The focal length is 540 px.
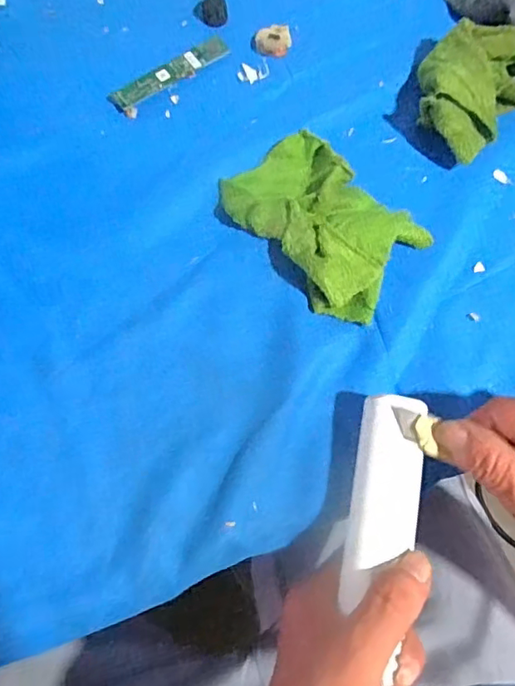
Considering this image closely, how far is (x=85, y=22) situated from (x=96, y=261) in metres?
0.198

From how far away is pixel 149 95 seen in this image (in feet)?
1.277

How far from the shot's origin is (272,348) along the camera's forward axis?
337 millimetres

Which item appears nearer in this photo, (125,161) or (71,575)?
(71,575)

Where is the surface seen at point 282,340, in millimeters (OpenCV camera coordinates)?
(16, -1, 338)

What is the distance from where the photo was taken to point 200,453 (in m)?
0.321

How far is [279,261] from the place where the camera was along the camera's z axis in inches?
14.11

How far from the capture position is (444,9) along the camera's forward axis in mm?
423

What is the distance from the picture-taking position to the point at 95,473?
0.316m

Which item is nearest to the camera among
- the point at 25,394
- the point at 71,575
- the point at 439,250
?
the point at 71,575

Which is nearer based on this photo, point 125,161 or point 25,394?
point 25,394

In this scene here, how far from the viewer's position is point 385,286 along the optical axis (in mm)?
350

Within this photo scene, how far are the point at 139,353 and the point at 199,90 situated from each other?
0.200 meters

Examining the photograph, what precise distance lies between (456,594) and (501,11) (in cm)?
41.3

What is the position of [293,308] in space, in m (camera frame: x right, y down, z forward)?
(0.023, -0.022, 0.345)

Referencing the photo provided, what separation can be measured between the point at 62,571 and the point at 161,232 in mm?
214

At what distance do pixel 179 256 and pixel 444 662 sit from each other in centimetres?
32.1

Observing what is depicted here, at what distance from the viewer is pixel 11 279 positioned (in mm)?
349

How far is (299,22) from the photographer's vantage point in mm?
414

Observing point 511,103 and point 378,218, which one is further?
point 511,103

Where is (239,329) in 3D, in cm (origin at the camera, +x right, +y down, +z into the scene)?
(-1.1, -0.9, 34.2)

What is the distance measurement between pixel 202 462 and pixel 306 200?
180mm

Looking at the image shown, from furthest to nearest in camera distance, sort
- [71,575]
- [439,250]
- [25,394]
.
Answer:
1. [439,250]
2. [25,394]
3. [71,575]
